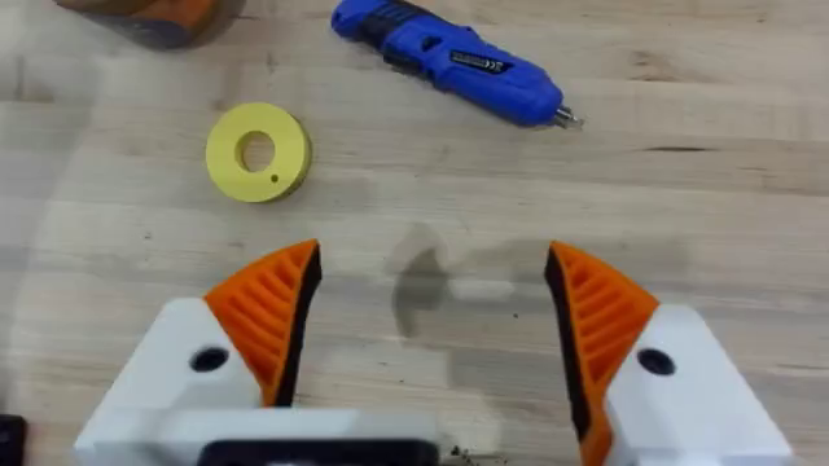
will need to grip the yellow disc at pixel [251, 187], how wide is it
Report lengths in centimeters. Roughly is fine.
9cm
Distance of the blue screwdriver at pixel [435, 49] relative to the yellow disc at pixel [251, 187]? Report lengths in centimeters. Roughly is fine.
19cm
